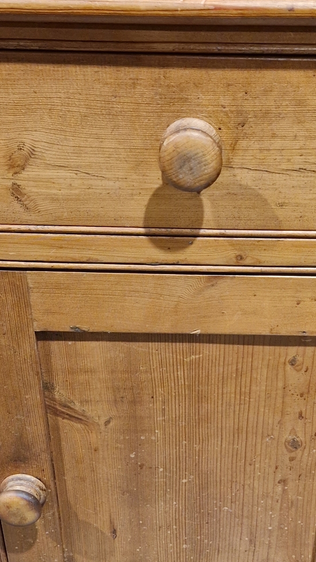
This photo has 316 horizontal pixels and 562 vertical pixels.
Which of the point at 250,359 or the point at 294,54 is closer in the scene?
the point at 294,54

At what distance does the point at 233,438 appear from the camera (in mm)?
870

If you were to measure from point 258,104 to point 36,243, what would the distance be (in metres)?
0.25

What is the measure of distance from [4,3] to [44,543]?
25.0 inches

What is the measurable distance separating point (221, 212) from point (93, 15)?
0.21 metres

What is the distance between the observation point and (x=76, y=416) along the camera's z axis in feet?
2.86

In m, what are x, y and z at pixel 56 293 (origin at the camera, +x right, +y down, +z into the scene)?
(-0.10, 0.01, 0.79)

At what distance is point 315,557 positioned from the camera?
0.93 meters

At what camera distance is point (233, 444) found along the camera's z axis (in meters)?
0.87

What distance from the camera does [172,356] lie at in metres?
0.83

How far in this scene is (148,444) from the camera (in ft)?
2.89

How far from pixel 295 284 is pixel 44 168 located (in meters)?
0.27

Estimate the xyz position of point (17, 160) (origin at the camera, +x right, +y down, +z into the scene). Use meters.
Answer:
(-0.13, -0.11, 0.74)

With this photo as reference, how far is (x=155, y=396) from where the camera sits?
0.85 meters

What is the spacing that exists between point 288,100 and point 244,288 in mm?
189

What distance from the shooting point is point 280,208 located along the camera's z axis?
2.41 ft

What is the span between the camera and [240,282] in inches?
30.3

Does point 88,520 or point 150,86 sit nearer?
point 150,86

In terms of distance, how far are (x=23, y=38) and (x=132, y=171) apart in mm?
145

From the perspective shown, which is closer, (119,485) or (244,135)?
(244,135)

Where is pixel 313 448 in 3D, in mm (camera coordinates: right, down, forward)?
(184, 197, 867)
